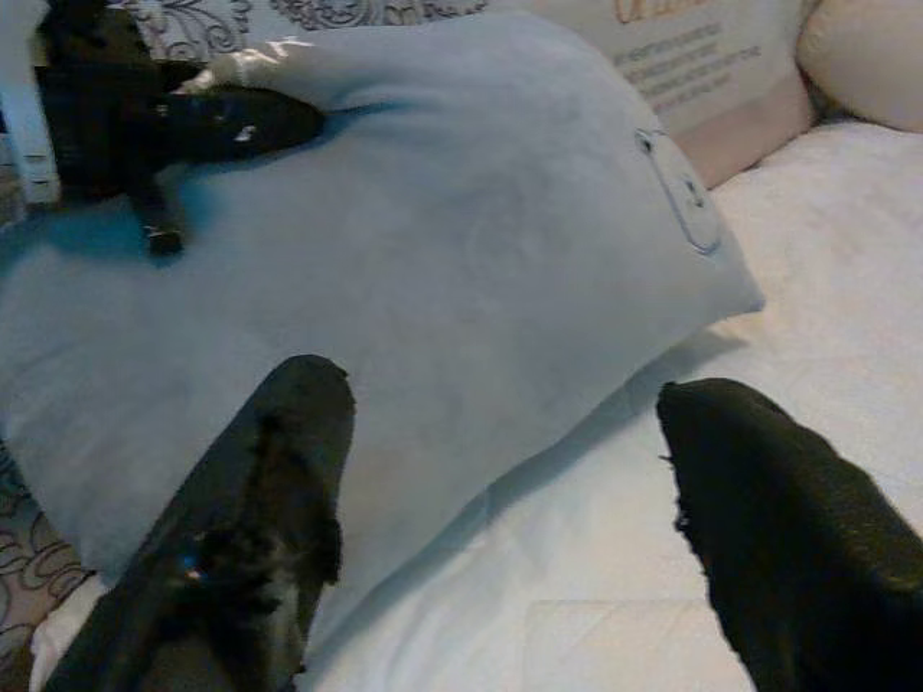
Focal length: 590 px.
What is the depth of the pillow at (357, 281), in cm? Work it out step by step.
Real span: about 36.0 cm
Edges: (45, 510), (627, 84)
Apparent span = sqrt((627 - 45)^2 + (510 - 84)^2) = 721 px
Depth = focal length * real span / apparent span = 590 * 36.0 / 721 = 29.5 cm
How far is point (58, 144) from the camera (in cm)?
21.3
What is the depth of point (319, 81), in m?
0.26
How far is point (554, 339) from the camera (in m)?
0.30
